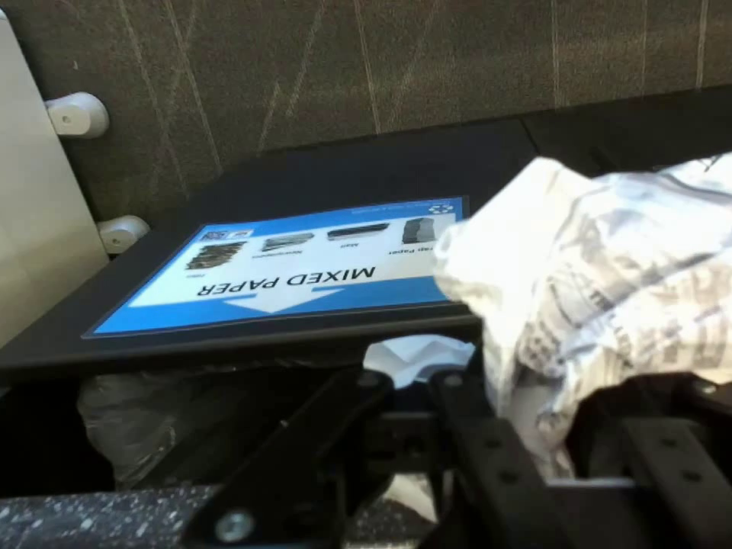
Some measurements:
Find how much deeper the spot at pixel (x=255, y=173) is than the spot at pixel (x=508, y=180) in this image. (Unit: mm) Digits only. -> 224
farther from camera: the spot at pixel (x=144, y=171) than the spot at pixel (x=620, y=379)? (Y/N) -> Y.
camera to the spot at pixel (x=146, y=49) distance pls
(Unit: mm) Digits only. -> 949
